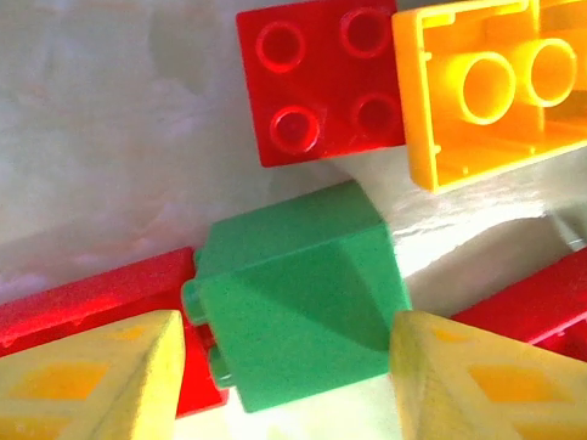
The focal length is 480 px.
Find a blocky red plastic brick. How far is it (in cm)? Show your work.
Position in the image: (320, 67)
Edge pixels: (314, 0), (339, 154)
Apparent size = sqrt((339 - 314)**2 + (154 - 0)**2) = 156 px
Real size ~ 3.1 cm
Distance = focal length * real size / apparent size = 480 * 3.1 / 156 = 9.5 cm
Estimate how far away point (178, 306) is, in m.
0.102
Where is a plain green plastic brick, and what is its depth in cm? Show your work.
Position in the image: (298, 289)
Edge pixels: (209, 325), (396, 268)
Apparent size = sqrt((396 - 209)**2 + (325 - 268)**2) = 195 px
Real size ~ 3.8 cm
Distance = focal length * real size / apparent size = 480 * 3.8 / 195 = 9.4 cm
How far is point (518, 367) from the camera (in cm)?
6.9
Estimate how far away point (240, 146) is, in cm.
11.7
